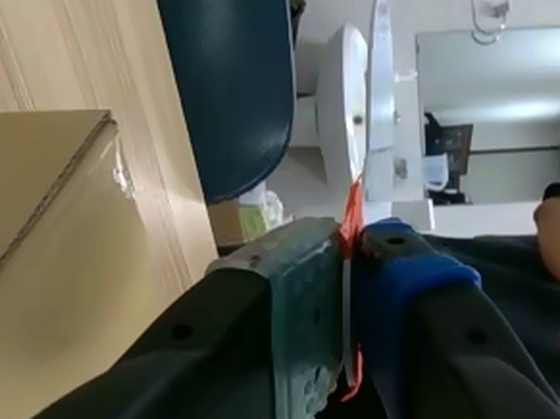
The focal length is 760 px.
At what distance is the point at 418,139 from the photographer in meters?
2.67

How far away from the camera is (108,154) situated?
0.573ft

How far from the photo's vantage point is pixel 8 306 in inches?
5.33

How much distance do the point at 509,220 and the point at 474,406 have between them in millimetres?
2607

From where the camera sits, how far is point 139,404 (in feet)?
0.26

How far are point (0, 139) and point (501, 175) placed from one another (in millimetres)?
3265

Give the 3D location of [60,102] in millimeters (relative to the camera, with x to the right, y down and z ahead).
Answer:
(-104, -52, 392)

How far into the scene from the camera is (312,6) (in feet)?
8.76

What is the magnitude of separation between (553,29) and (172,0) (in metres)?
2.23

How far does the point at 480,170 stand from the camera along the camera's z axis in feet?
10.72

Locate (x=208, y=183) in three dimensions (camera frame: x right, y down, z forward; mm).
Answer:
(-55, -21, 632)

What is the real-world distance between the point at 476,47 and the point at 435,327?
2.71m

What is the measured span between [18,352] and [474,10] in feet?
8.60

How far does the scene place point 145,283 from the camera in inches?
7.52

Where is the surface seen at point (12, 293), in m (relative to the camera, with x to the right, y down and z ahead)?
(-0.044, 0.014, 0.136)

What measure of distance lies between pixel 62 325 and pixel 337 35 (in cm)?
225.6

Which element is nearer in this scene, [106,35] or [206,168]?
[106,35]

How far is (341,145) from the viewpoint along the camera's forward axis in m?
2.33

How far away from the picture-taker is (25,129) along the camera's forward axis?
0.570 feet

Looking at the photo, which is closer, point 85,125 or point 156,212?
point 85,125

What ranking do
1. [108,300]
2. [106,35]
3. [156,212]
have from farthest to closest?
[156,212] > [106,35] > [108,300]

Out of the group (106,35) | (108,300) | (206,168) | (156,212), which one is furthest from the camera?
(206,168)
